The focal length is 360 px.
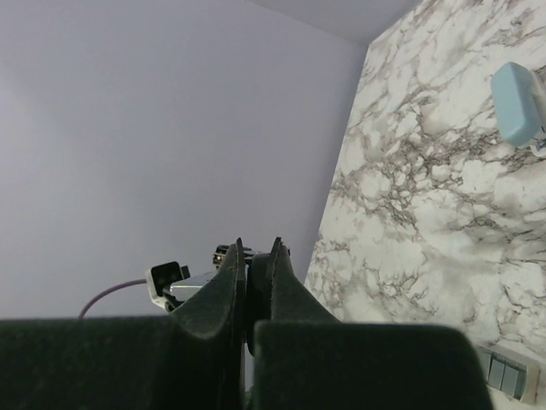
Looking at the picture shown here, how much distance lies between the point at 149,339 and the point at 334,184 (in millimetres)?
805

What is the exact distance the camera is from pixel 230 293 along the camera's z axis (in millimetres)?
93

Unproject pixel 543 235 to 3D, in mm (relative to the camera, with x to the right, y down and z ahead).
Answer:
(239, 27, 308)

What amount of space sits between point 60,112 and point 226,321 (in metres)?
0.831

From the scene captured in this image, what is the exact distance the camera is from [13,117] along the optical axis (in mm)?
727

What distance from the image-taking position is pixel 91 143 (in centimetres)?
76.0

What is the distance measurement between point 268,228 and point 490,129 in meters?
0.530

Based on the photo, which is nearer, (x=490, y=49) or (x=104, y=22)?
(x=490, y=49)

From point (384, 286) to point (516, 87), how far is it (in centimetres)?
30.9

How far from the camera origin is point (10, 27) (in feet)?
2.371

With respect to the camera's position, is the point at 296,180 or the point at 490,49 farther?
the point at 296,180

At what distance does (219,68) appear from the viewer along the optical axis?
2.671 ft

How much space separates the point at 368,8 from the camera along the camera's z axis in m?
0.732

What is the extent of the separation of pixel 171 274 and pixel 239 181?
15.23 inches

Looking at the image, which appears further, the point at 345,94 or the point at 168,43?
the point at 345,94

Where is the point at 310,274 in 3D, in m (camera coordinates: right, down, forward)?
(0.085, 0.161, 0.815)

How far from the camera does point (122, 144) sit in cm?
77.3

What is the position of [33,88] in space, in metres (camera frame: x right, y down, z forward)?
(-0.498, -0.243, 0.733)

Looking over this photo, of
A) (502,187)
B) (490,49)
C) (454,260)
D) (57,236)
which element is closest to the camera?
(502,187)

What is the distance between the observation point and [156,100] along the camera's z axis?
2.581 feet

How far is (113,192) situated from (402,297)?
621 mm

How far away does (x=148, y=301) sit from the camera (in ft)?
2.575

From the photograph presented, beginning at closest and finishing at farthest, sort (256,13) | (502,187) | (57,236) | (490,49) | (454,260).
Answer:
(502,187)
(454,260)
(490,49)
(57,236)
(256,13)
